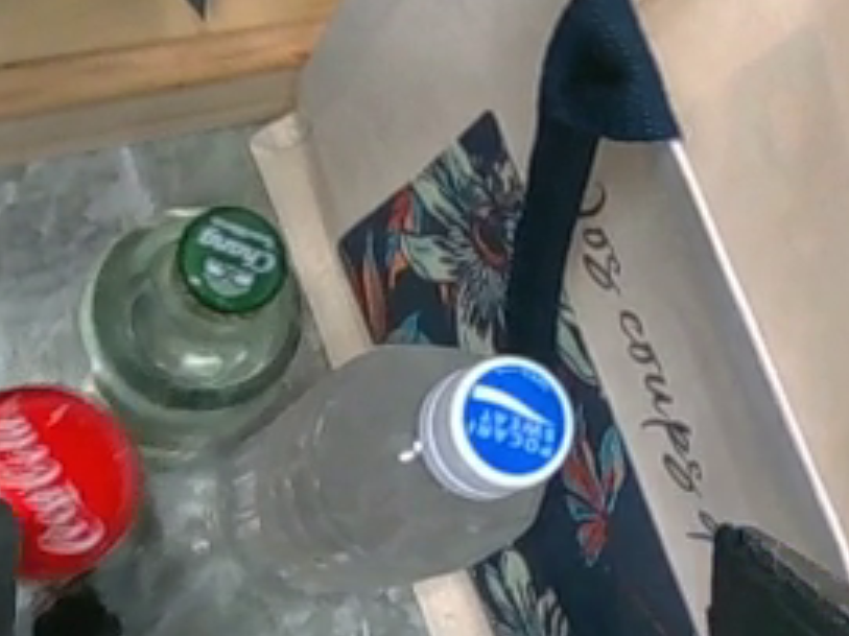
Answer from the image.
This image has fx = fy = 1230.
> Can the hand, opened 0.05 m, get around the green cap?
yep
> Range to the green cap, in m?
0.297 m
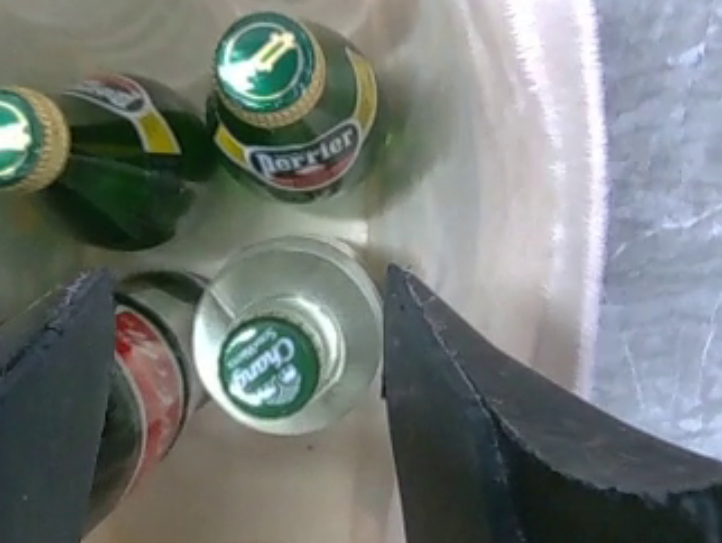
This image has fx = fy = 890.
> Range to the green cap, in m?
0.235 m
